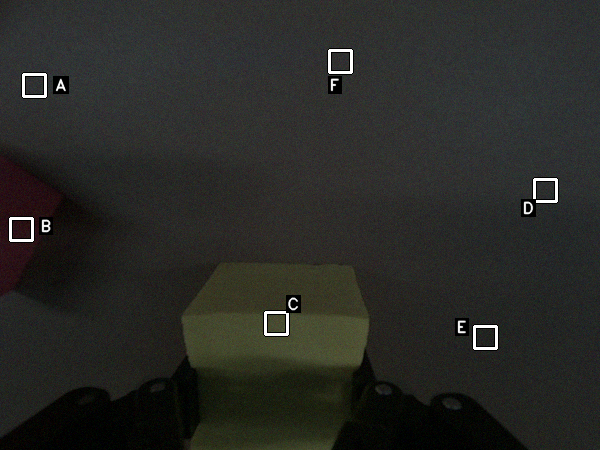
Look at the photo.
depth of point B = 15.5 cm.
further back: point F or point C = Point F.
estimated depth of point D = 16.6 cm.
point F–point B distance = 15.5 cm.
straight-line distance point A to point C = 14.9 cm.
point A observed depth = 15.9 cm.
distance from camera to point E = 18.3 cm.
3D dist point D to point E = 7.7 cm.
